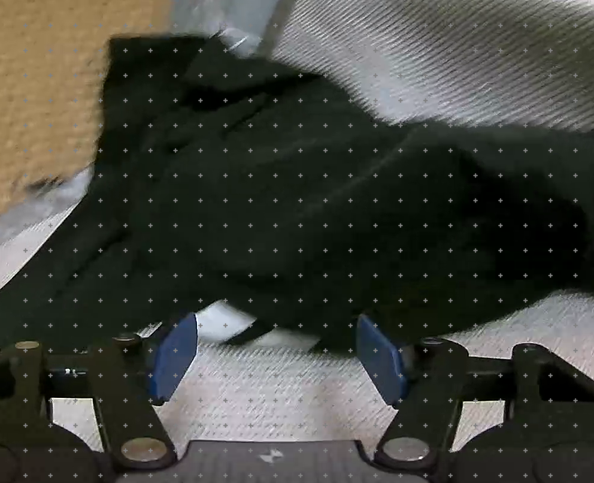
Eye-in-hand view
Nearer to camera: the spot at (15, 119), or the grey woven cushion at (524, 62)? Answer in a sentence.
The grey woven cushion at (524, 62) is closest.

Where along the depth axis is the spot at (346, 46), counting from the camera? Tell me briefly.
Roughly 14.1 in from the viewpoint.

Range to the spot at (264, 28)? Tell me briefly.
Roughly 16.4 in from the viewpoint.

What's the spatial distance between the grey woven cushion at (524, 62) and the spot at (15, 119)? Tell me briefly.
~16.4 in

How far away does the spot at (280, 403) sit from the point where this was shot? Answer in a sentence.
The camera is 7.0 in from the spot at (280, 403).

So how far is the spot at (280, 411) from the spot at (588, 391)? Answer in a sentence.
It comes to 5.0 in.

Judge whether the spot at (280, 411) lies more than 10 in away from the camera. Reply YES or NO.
NO

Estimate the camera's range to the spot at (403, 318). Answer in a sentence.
That's 7.6 in.

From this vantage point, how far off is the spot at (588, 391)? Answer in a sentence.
The spot at (588, 391) sits about 2.9 in away.

